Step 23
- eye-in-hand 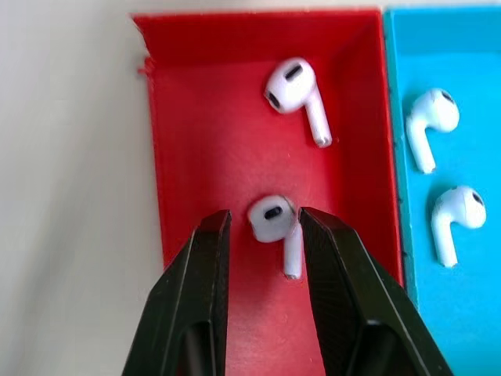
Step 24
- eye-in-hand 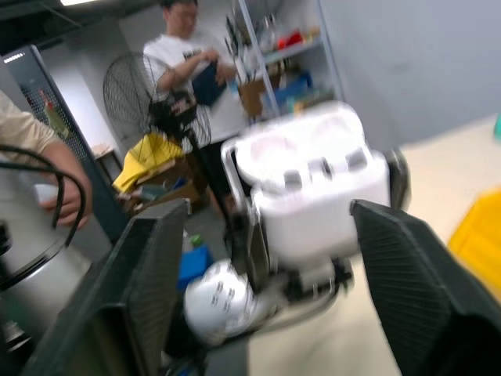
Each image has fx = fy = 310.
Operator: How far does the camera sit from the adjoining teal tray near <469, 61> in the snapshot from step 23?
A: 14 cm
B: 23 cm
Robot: A: 14 cm
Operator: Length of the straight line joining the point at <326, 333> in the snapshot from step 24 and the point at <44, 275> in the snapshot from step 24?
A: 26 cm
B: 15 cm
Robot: A: 26 cm
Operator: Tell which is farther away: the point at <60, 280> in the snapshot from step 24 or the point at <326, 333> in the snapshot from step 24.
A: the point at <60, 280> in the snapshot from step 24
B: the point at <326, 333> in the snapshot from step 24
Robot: B: the point at <326, 333> in the snapshot from step 24
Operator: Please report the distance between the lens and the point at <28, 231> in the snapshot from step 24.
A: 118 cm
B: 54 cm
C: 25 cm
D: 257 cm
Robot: C: 25 cm
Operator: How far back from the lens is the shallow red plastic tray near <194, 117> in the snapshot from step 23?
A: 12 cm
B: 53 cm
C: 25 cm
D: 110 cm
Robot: A: 12 cm
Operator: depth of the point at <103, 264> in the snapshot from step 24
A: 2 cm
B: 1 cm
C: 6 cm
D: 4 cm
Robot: C: 6 cm
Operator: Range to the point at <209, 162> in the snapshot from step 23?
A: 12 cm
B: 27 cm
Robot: A: 12 cm
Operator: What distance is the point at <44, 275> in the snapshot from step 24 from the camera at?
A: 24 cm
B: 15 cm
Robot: A: 24 cm
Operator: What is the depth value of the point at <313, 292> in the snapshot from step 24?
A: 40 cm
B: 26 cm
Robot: B: 26 cm
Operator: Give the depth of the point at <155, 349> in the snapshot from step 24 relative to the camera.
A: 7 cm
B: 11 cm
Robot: A: 7 cm
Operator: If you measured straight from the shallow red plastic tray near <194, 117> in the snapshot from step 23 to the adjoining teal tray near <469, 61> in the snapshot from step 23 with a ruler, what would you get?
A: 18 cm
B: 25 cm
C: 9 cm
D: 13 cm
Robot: D: 13 cm
